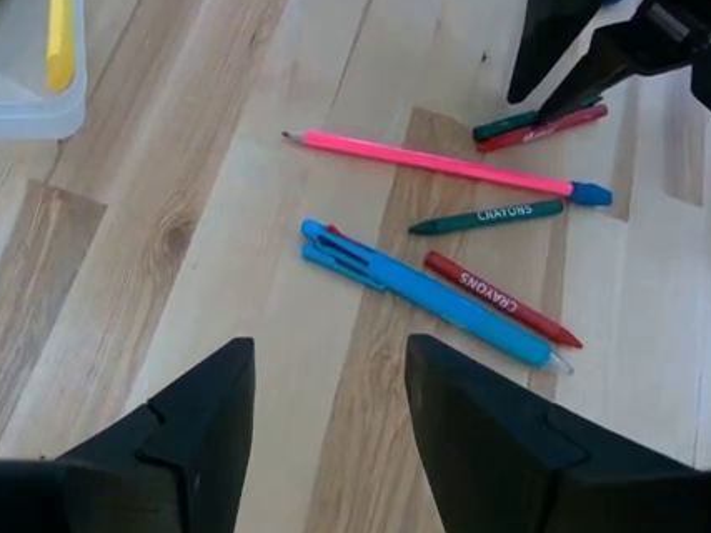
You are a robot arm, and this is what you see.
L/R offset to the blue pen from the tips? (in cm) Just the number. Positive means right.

5.7

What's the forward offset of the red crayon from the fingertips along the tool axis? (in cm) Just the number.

15.1

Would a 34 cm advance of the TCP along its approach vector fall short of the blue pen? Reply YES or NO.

NO

